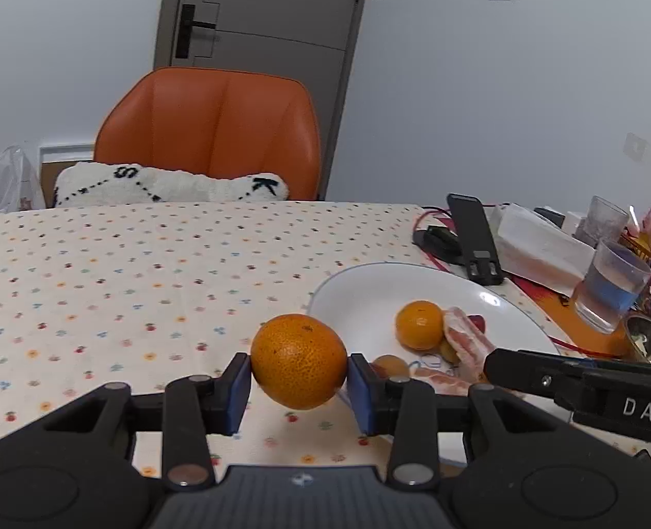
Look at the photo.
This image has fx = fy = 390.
**Question:** how far is the surface at (376, 45) from the surface at (597, 211) in real life
Round it. Say it as you would aloud.
**Answer:** One hundred twenty-eight centimetres.

**Question:** Camera-to-surface at (376, 45) range? Round it. Say it as you would aloud.
**Answer:** One hundred forty-four centimetres.

**Question:** What's the distance to the surface at (589, 219) from the camera position? Round it. Say it as you would aloud.
**Answer:** Fifty-three centimetres.

